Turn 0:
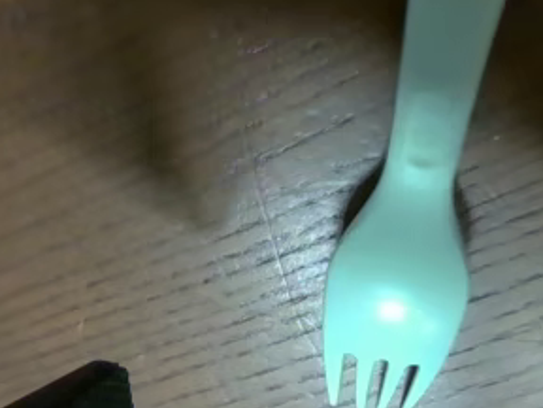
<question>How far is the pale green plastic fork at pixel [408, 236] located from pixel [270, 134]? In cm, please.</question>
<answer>Roughly 3.1 cm in a straight line.</answer>
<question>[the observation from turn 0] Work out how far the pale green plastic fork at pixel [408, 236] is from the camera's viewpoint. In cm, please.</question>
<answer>The camera is 10.4 cm from the pale green plastic fork at pixel [408, 236].</answer>
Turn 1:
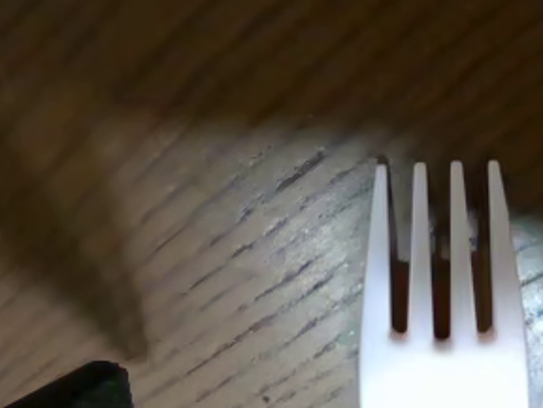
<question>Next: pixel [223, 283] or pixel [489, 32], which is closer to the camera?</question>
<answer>pixel [489, 32]</answer>
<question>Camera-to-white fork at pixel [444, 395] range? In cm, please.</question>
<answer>It's 8.7 cm away.</answer>
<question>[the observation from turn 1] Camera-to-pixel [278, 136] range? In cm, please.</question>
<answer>8.5 cm.</answer>
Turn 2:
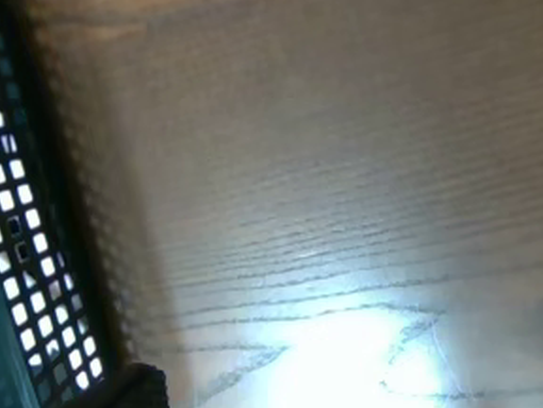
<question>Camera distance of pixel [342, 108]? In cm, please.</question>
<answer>I'd estimate 30.6 cm.</answer>
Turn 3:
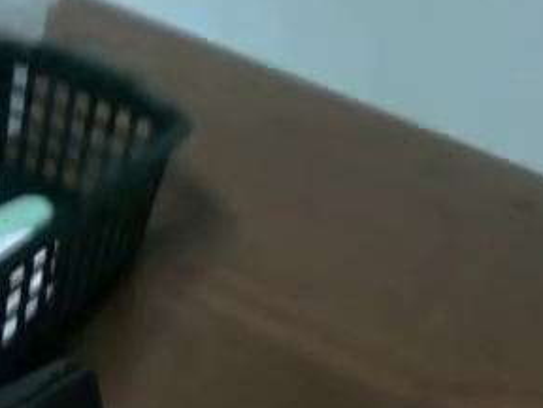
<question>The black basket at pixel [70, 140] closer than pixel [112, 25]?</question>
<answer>Yes.</answer>
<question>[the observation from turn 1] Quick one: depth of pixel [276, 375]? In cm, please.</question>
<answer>Depth: 10.6 cm.</answer>
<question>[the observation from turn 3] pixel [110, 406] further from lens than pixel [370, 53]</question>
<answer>No.</answer>
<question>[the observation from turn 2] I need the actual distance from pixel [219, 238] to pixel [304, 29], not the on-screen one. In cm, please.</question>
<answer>Around 11.8 cm, point to point.</answer>
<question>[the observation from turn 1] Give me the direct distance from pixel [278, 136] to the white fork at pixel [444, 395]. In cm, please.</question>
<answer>My estimate is 4.4 cm.</answer>
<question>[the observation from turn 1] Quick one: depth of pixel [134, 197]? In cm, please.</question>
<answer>9.4 cm.</answer>
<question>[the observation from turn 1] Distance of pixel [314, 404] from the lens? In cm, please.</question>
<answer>10.7 cm, roughly.</answer>
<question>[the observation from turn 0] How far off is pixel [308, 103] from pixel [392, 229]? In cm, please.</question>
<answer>I get 2.7 cm.</answer>
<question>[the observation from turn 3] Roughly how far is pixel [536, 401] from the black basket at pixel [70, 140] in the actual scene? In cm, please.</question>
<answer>Estimated: 30.1 cm.</answer>
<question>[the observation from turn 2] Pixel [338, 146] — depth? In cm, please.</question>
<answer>Its depth is about 31.0 cm.</answer>
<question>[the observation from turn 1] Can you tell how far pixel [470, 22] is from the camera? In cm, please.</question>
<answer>Close to 7.3 cm.</answer>
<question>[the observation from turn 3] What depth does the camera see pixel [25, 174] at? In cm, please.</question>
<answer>It's about 37.7 cm away.</answer>
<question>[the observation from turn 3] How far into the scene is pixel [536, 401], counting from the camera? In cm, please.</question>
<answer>Maybe 33.6 cm.</answer>
